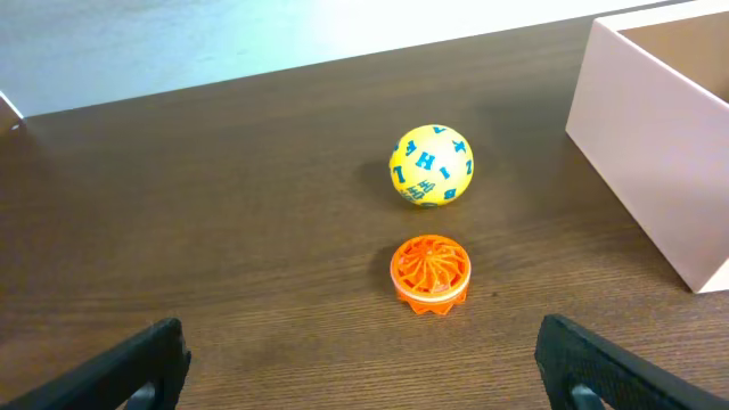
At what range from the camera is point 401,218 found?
0.310 m

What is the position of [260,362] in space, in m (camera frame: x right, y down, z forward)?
(-0.069, 0.102, 0.239)

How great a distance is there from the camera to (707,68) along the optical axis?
316 millimetres

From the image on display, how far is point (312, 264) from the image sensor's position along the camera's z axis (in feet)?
0.952

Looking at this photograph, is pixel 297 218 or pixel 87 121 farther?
pixel 87 121

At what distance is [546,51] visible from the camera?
1.575ft

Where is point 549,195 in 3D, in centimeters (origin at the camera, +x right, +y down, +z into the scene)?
(15.0, -0.9, 30.3)

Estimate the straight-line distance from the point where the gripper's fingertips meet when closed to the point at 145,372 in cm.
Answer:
4.9

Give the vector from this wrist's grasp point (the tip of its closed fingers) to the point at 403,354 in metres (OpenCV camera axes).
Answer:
(0.024, 0.058, 0.133)

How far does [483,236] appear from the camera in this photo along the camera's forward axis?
0.284m

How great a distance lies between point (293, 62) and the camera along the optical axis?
570mm

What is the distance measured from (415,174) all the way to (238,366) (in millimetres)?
178

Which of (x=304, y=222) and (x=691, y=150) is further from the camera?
(x=304, y=222)

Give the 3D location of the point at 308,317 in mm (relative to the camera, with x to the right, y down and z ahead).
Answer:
(-41, 77, 257)

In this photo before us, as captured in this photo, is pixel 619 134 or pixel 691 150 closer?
pixel 691 150

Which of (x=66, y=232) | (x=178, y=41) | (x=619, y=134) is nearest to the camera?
(x=619, y=134)

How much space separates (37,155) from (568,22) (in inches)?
30.54

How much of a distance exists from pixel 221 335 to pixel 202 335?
15 mm

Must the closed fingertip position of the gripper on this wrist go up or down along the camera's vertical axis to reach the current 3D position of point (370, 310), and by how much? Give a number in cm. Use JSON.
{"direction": "down", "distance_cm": 3.8}

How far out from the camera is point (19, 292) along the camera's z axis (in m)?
0.321

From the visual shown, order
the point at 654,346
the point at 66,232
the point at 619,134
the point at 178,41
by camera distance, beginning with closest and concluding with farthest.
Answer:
the point at 654,346 < the point at 619,134 < the point at 66,232 < the point at 178,41

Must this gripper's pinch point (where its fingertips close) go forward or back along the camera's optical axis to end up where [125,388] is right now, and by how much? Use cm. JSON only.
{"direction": "back", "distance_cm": 2.4}

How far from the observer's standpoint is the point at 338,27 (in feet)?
1.771

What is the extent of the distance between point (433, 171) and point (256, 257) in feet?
0.520

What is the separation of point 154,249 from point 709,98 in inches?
16.19

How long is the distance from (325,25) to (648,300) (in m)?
0.504

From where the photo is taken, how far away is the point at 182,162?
16.92 inches
